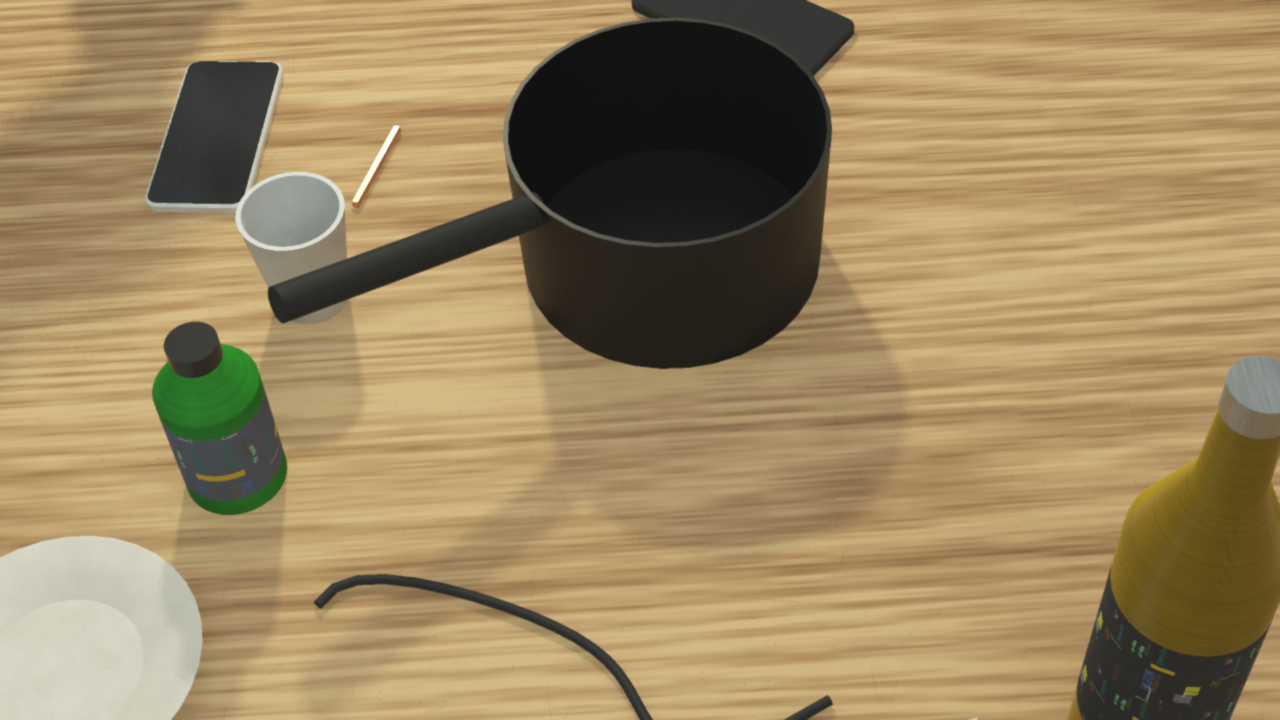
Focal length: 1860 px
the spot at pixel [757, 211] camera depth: 48.6 inches
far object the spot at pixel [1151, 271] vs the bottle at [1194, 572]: the spot at pixel [1151, 271]
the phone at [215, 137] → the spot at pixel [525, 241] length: 11.0 inches
